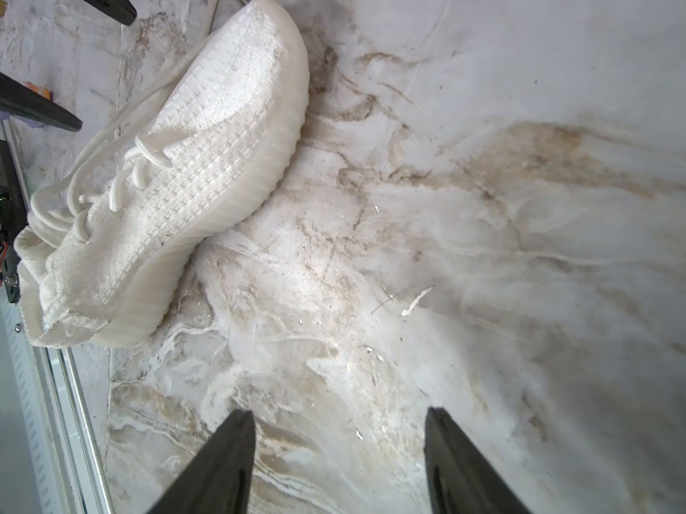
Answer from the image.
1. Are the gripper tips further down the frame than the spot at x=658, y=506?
no
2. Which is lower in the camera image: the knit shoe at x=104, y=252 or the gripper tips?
the gripper tips
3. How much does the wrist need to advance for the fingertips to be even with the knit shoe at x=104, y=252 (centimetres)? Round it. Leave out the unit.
9
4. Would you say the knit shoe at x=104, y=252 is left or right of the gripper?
left
